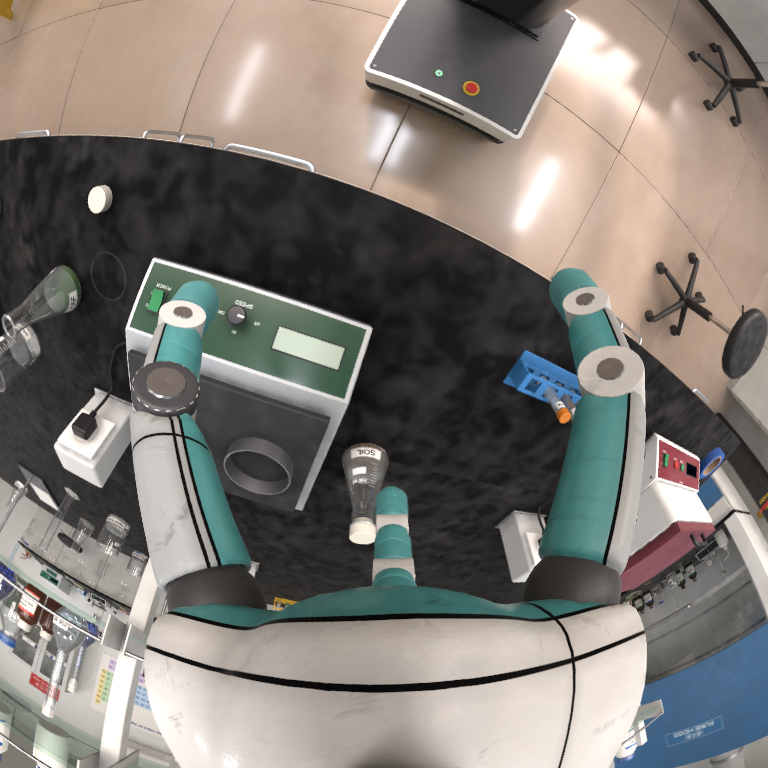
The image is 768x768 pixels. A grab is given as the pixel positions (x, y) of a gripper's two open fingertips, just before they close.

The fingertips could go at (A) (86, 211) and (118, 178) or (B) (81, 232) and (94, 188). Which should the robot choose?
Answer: A

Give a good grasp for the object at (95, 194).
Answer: [[101, 178], [104, 219]]

